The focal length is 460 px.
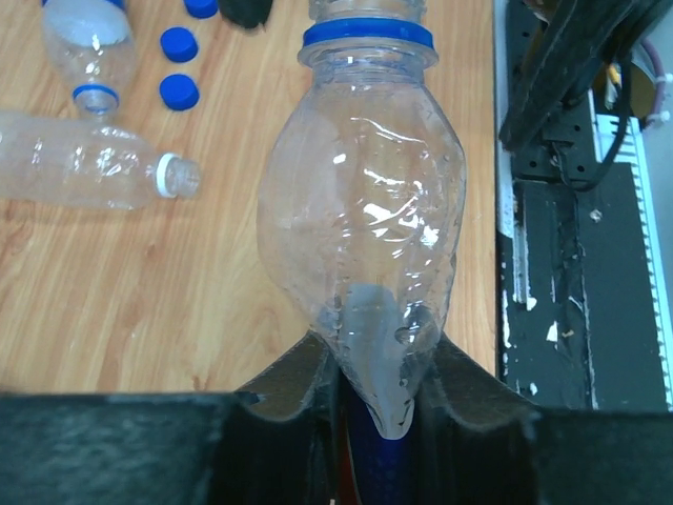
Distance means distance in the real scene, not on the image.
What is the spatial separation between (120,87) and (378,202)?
14.57 inches

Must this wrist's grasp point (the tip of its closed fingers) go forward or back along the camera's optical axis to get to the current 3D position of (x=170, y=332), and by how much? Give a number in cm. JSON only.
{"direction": "forward", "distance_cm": 18.3}

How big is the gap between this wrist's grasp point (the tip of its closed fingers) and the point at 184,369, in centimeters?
21.8

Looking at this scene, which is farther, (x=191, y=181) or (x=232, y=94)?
(x=232, y=94)

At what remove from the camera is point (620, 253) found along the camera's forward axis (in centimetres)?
33.6

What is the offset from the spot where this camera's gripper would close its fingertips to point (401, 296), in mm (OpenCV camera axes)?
(-2, -11, -65)

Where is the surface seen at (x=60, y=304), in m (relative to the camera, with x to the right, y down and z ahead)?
(-0.195, 0.037, 0.342)

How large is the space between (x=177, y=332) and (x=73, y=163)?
0.135 m

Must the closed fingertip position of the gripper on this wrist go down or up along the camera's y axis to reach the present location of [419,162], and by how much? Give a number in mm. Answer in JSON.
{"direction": "up", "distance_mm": 36}

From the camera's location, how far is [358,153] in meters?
0.087

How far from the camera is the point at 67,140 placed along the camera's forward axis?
0.325 metres

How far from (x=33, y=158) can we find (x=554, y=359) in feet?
1.271

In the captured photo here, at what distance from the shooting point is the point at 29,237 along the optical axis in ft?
1.185

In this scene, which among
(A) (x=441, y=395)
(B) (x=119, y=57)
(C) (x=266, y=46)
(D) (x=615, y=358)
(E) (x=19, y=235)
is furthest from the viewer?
(C) (x=266, y=46)

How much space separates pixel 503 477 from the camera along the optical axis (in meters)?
0.044

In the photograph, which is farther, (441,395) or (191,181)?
(191,181)

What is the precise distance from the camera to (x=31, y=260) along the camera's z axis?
355mm

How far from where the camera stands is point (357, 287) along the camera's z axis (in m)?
0.084

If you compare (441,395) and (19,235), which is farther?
(19,235)

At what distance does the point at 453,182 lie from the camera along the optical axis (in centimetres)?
9.1

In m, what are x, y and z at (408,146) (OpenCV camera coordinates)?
(0.014, -0.021, 0.088)

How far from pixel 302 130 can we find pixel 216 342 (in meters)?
0.262

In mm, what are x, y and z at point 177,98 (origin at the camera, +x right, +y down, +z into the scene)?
(-130, -127, 389)

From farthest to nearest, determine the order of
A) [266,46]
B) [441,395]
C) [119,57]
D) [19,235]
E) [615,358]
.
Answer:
[266,46] → [119,57] → [19,235] → [615,358] → [441,395]

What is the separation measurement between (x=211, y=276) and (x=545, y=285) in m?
0.250

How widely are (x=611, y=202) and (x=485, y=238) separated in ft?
0.369

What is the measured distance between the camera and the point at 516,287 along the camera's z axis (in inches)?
13.14
